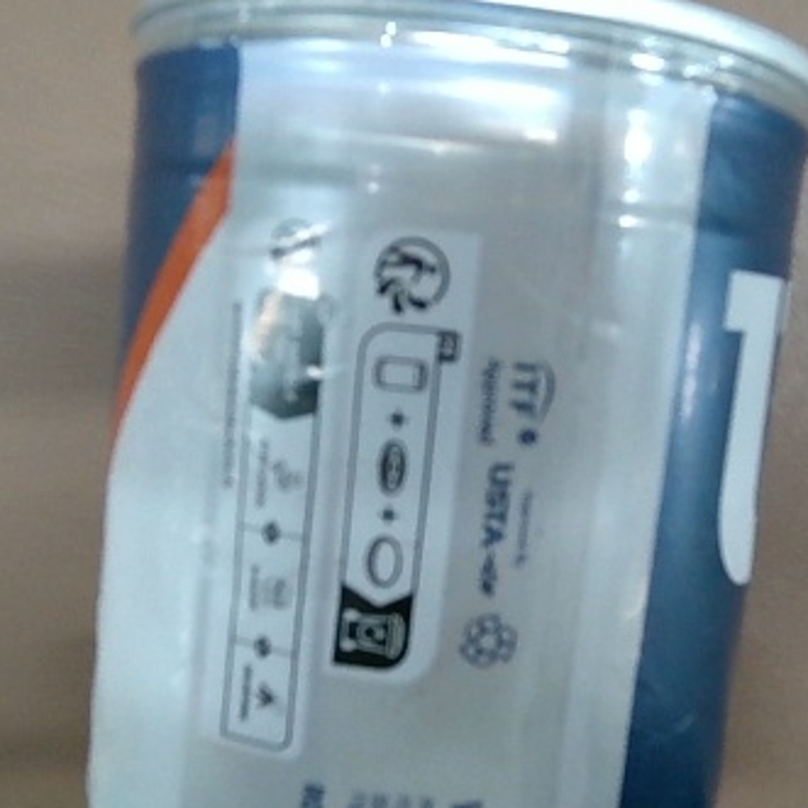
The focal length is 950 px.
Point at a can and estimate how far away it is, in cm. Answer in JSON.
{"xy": [443, 508], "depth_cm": 7.8}
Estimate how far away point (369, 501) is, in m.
0.08
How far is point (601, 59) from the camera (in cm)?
7.8
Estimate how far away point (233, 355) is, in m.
0.08
